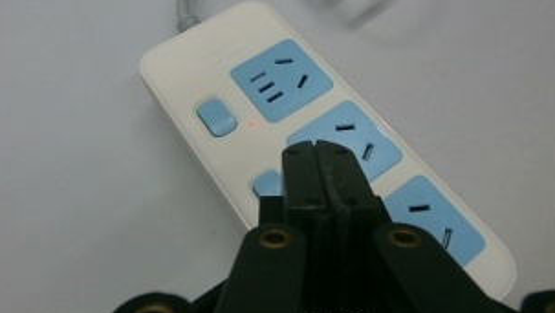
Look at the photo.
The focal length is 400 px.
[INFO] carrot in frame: False.
